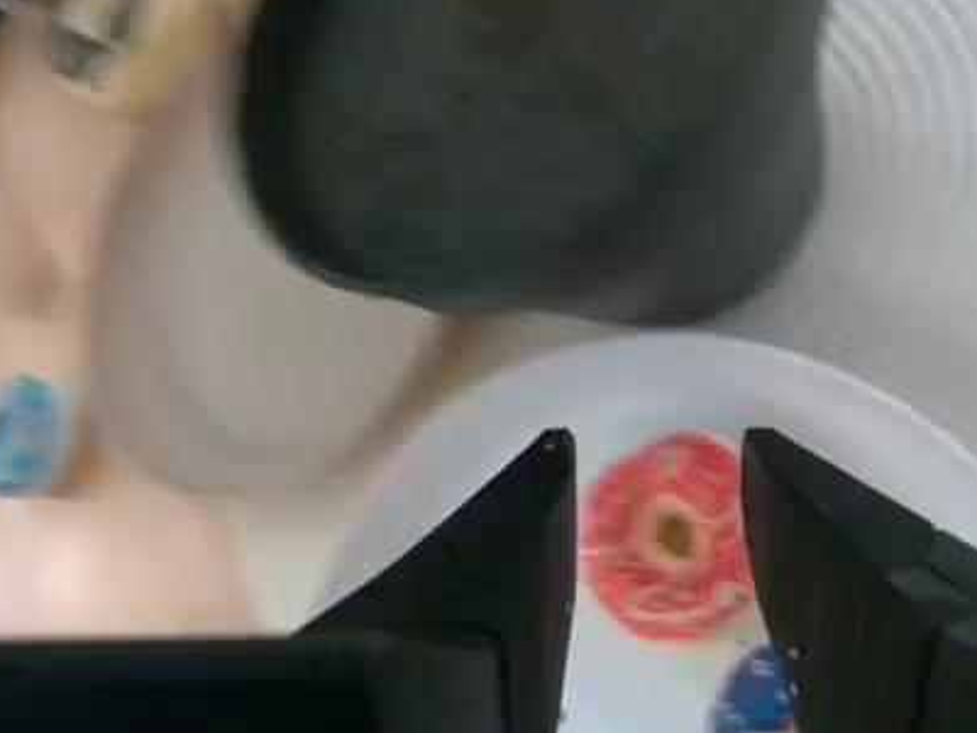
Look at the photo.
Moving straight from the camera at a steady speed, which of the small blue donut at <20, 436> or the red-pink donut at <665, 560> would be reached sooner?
the red-pink donut
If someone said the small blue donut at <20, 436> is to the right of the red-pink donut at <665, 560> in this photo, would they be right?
no
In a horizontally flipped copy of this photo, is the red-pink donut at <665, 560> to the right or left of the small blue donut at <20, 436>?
left
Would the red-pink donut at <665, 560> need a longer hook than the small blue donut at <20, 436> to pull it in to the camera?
no
